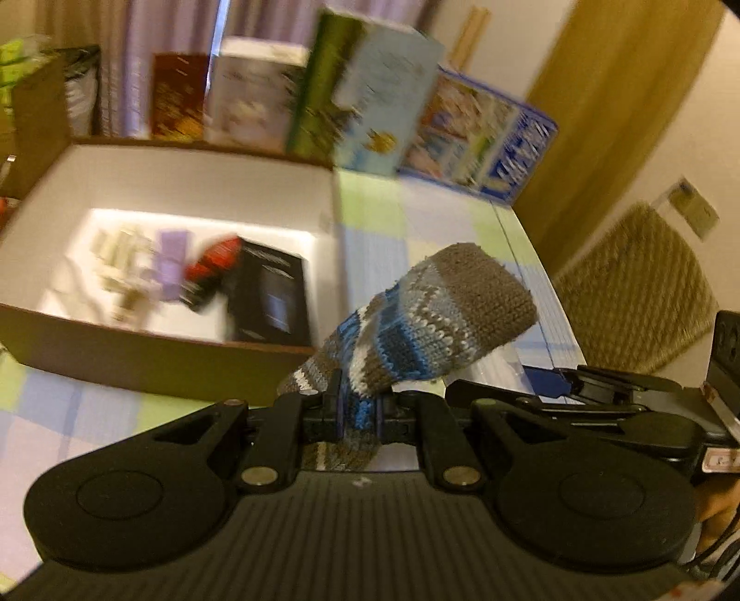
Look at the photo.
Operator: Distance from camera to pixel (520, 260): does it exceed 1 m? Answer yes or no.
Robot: No
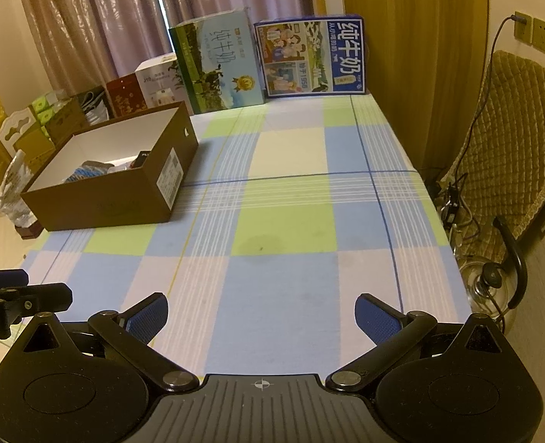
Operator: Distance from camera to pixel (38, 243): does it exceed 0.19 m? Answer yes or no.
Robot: Yes
